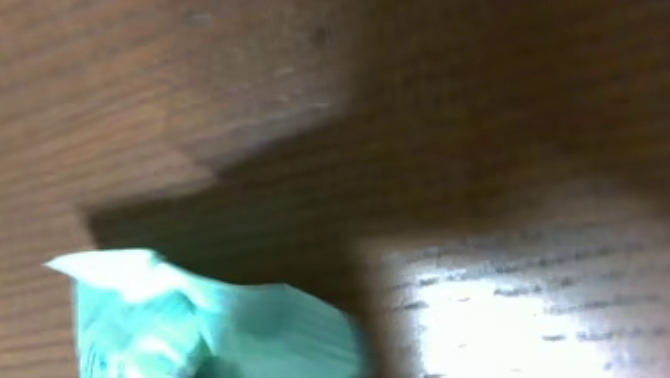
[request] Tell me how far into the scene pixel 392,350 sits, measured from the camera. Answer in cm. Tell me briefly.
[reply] The camera is 12.4 cm from pixel 392,350.
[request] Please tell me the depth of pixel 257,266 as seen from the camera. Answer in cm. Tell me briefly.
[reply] Around 12.7 cm.
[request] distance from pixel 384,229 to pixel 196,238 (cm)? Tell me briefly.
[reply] Close to 4.2 cm.
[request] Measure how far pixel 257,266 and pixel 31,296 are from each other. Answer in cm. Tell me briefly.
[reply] Around 6.8 cm, point to point.
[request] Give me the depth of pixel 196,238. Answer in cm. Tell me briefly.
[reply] I'd say 12.9 cm.
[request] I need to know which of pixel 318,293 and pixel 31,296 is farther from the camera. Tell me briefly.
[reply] Pixel 31,296 is the farther one.
